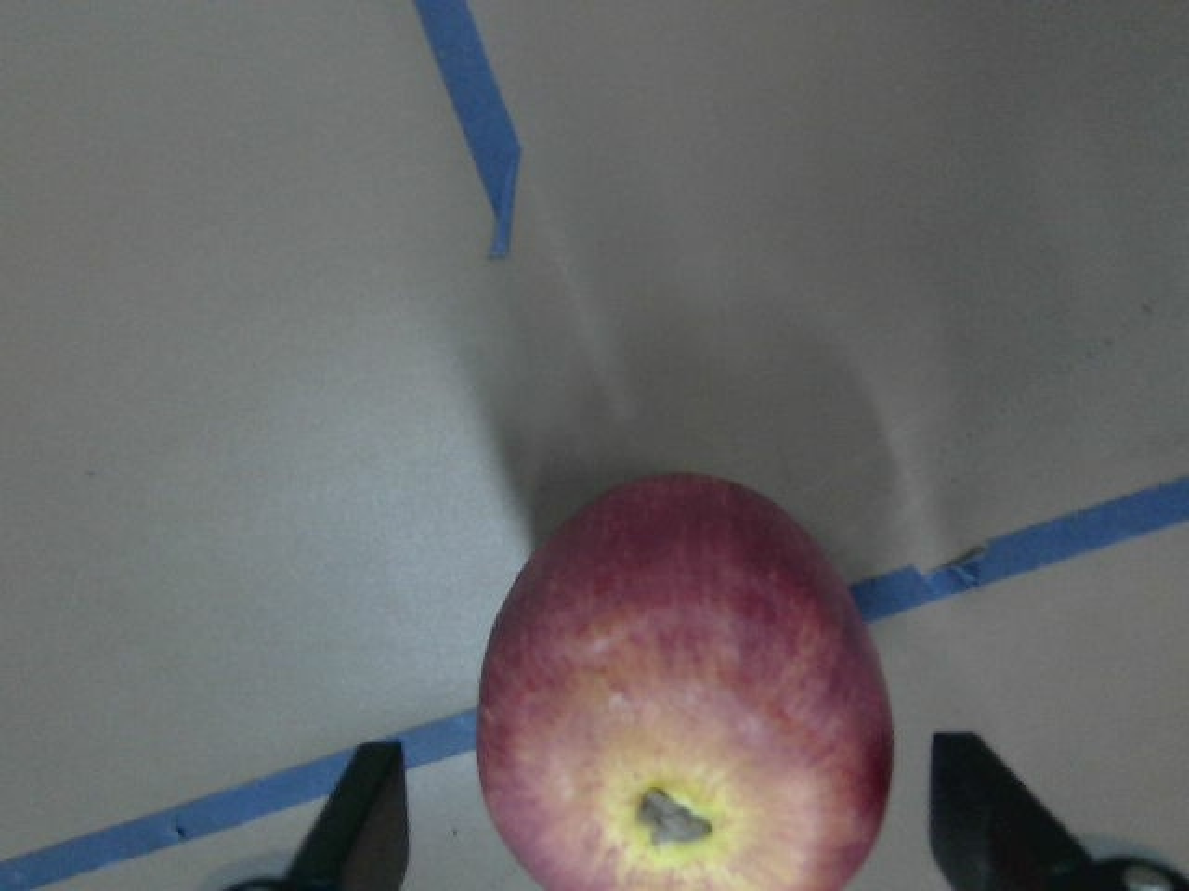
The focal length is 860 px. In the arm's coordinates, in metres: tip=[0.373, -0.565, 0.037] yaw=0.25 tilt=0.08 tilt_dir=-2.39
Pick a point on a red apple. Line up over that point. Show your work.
Red apple: at (688, 715)
Spot straight below the gripper: (661, 756)
Error right in the picture ≈ 0.004 m
Error up in the picture ≈ 0.022 m
Picture right, in the arm's axes = (cos(yaw), sin(yaw)) = (cos(0.25), sin(0.25)) = (0.969, 0.247)
Picture up, in the arm's axes = (-sin(yaw), cos(yaw)) = (-0.247, 0.969)
Move = error right × picture right + error up × picture up = 0.004 × (0.969, 0.247) + 0.022 × (-0.247, 0.969) = (-0.002, 0.022) m
Target = tip + move = (0.373, -0.565) + (-0.002, 0.022) = (0.371, -0.543) m
Distance to move = √((-0.002)² + 0.022²) = 0.022 m
Lined up to begin with (within 0.02 m)? 0.022 ≥ 0.02, so no
